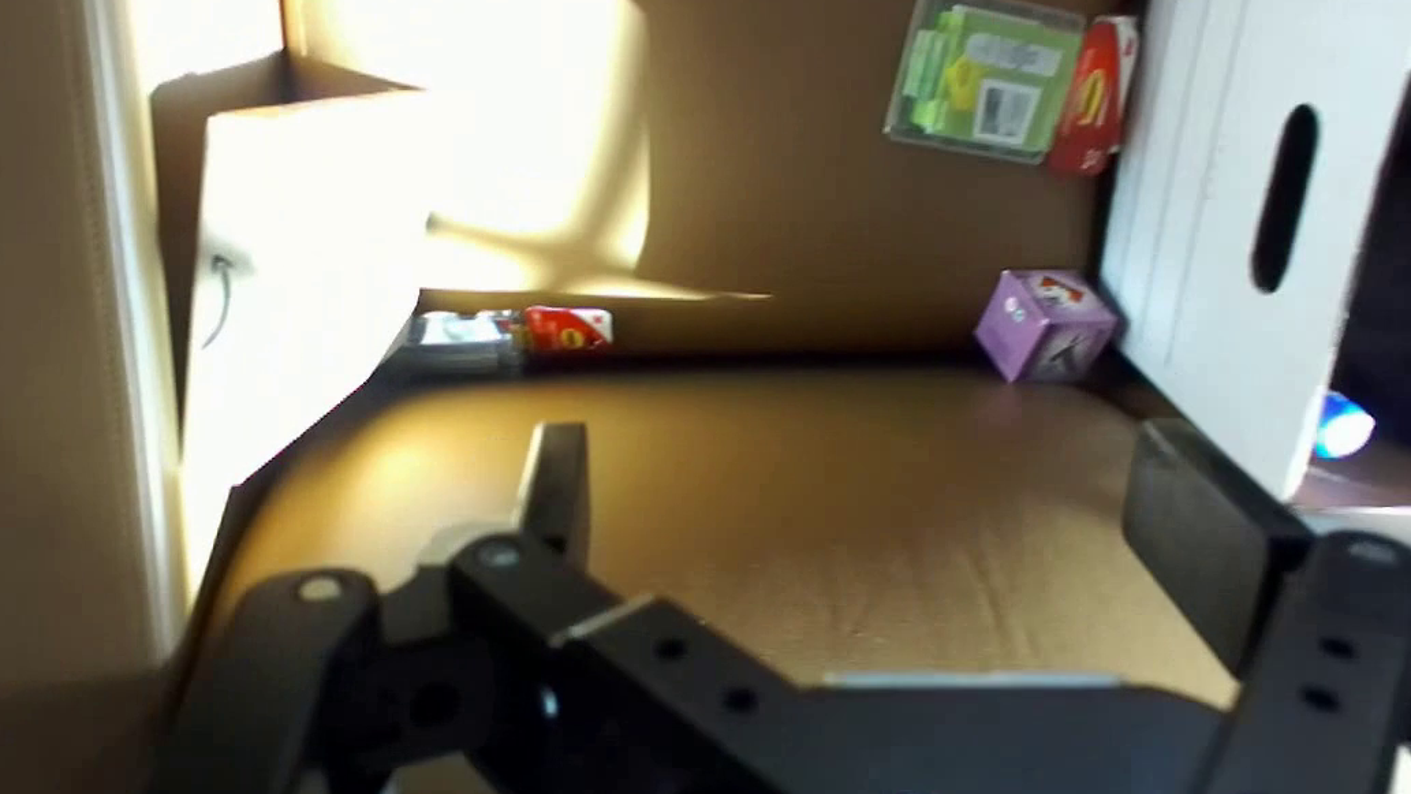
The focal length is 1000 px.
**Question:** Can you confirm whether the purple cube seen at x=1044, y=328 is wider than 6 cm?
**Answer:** yes

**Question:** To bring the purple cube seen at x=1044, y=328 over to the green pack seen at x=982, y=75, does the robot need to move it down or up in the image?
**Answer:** up

